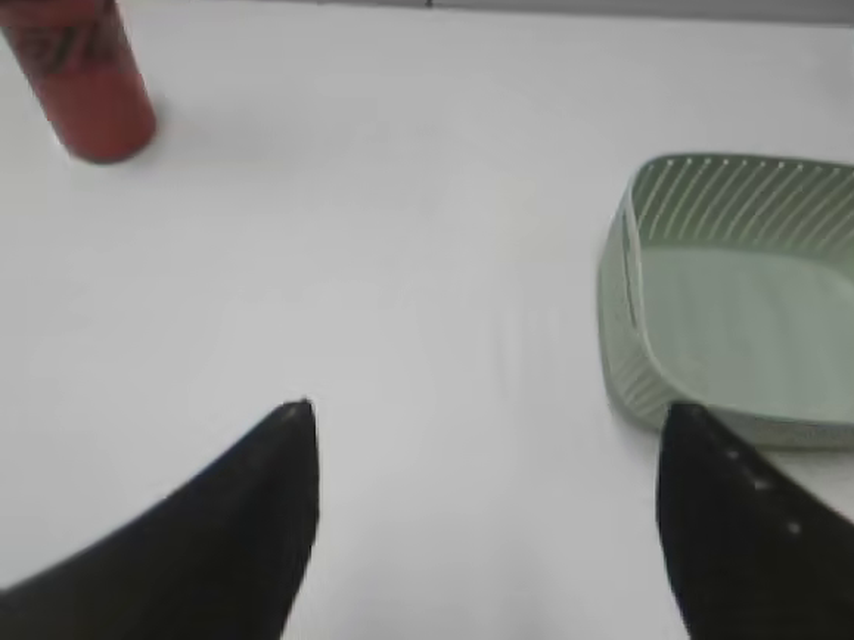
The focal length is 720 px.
What is the depth gap between the gripper fingertips and the red can at (78,56), along the approach direction only? Roughly is fine. Answer: 32 centimeters
Operator question: is the red can at (78,56) to the gripper's left in this view? (Y/N) Answer: Y
Tool frame: the red can at (78,56)'s up/down offset from the tool axis? Roughly is fine. Answer: up 3 centimeters
